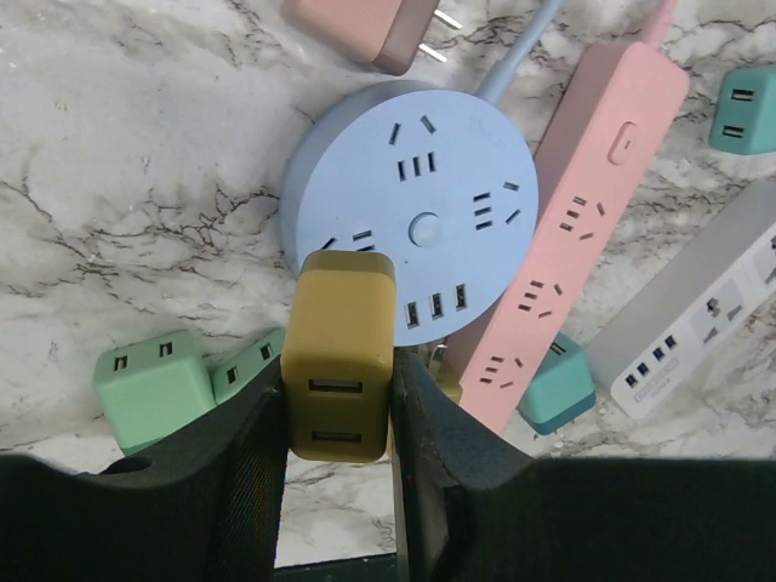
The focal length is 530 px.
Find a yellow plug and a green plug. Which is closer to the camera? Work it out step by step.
Yellow plug: at (338, 342), depth: about 12.1 cm
Green plug: at (153, 388), depth: about 20.6 cm
Compare the depths: 12.1 < 20.6
Closer to the camera: yellow plug
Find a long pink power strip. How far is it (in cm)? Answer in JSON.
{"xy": [628, 85], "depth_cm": 22.0}
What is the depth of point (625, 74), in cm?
21.7
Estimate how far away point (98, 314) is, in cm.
21.2
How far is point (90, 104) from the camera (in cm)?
18.0
